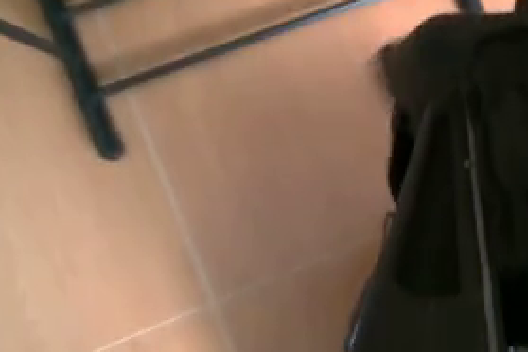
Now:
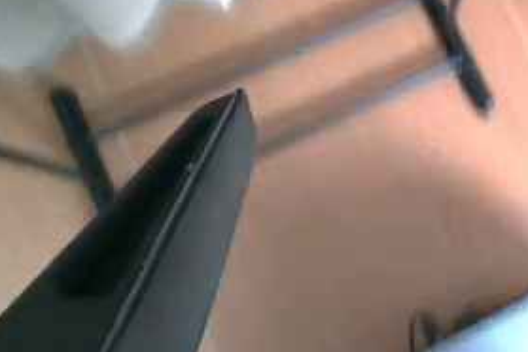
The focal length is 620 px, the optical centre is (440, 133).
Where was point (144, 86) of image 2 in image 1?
out of view
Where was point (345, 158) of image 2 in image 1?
[329, 57]
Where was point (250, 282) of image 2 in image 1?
[228, 173]
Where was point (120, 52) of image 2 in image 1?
out of view
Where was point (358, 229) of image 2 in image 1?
[338, 130]
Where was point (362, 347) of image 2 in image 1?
[335, 243]
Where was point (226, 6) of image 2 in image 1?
out of view
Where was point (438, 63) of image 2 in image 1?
out of view
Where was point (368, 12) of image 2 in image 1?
out of view
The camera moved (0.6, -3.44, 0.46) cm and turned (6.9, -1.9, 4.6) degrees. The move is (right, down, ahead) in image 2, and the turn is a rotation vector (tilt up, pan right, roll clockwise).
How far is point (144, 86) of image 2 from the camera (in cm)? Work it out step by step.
Match in image 1: out of view, so can't triangulate
Estimated depth ≈ 122.5 cm
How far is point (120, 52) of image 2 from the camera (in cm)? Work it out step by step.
Match in image 1: out of view, so can't triangulate
Estimated depth ≈ 123.2 cm
